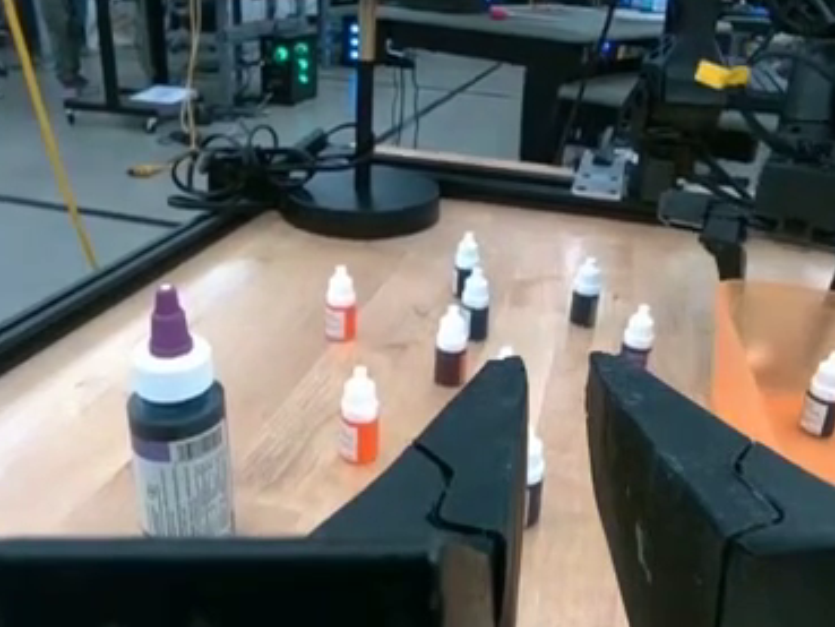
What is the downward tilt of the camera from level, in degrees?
27
